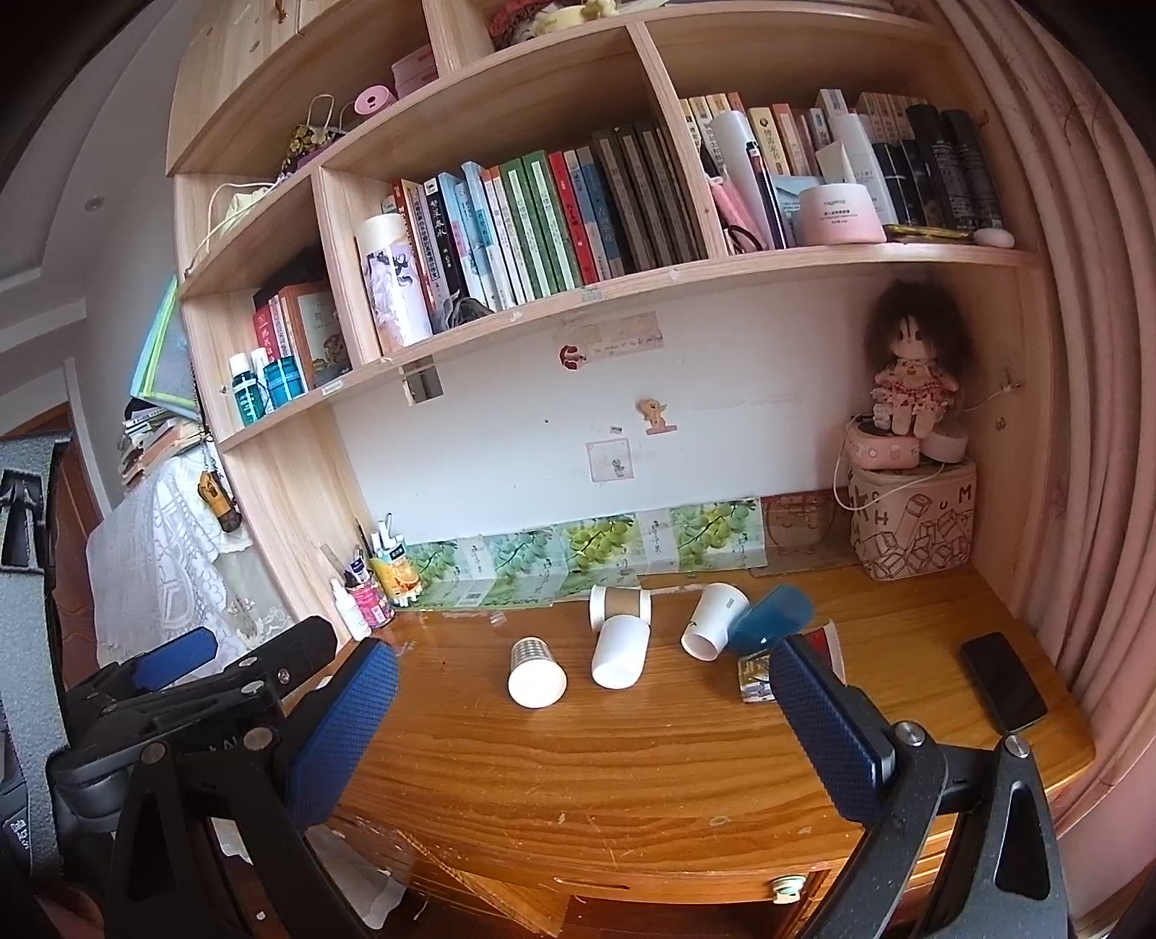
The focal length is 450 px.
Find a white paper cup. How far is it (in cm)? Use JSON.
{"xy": [720, 604], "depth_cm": 53.0}
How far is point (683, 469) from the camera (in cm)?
69.8
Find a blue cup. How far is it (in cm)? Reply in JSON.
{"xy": [784, 611], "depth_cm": 49.2}
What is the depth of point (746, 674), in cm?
42.0
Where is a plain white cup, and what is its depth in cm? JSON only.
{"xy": [620, 654], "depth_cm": 51.0}
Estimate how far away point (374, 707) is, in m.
0.092
